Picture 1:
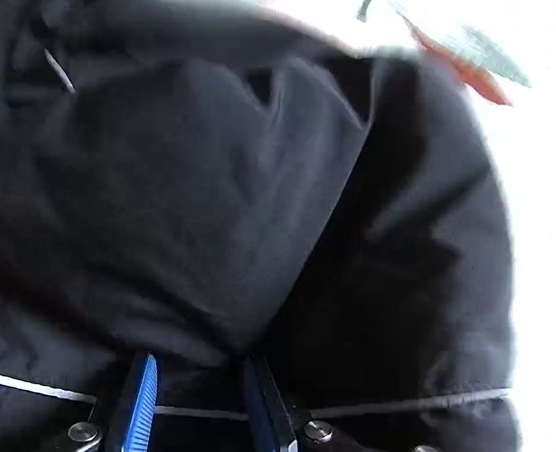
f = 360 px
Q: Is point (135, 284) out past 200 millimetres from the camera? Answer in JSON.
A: {"answer": false}
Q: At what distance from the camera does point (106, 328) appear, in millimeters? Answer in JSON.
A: {"answer_mm": 114}
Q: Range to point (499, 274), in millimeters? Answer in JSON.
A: {"answer_mm": 130}
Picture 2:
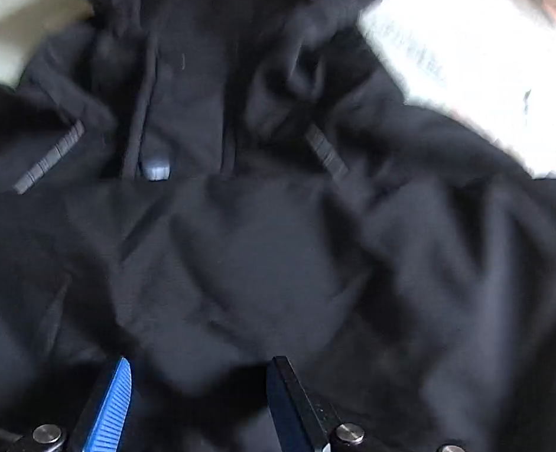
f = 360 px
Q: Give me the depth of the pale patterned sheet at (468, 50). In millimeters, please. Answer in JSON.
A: {"answer_mm": 267}
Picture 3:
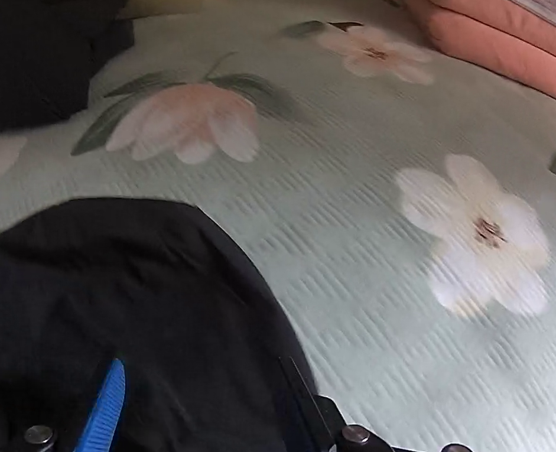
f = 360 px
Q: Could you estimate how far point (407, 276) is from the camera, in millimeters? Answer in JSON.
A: {"answer_mm": 307}
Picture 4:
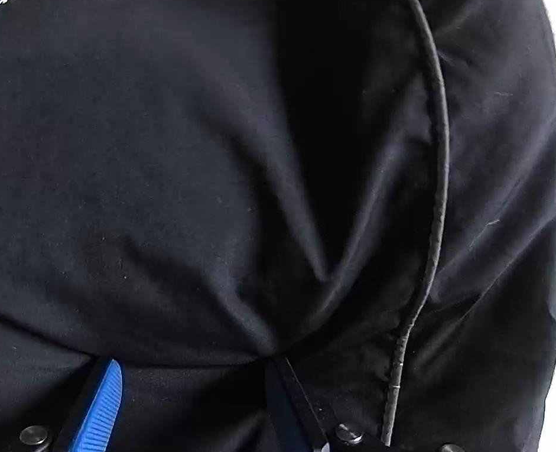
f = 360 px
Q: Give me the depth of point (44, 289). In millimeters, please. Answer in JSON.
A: {"answer_mm": 93}
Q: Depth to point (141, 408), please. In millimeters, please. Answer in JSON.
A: {"answer_mm": 105}
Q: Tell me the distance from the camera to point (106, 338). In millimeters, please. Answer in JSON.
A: {"answer_mm": 100}
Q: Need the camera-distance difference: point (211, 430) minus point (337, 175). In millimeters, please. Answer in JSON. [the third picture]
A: {"answer_mm": -170}
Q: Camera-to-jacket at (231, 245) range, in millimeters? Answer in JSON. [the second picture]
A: {"answer_mm": 131}
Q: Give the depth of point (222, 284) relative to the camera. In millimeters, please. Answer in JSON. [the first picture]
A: {"answer_mm": 121}
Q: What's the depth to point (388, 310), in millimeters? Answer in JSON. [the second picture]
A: {"answer_mm": 129}
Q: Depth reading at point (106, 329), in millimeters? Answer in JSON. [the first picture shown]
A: {"answer_mm": 114}
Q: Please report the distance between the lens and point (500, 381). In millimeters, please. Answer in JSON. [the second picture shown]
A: {"answer_mm": 118}
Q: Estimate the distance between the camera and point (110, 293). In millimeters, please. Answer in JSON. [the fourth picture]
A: {"answer_mm": 98}
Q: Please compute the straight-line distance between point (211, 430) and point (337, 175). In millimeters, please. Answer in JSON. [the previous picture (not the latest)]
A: {"answer_mm": 267}
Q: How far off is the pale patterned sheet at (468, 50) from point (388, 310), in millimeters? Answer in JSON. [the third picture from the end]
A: {"answer_mm": 270}
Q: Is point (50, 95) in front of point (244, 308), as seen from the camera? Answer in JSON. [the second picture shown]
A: {"answer": false}
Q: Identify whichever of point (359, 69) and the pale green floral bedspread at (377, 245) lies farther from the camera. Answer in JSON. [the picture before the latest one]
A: {"answer": "point (359, 69)"}
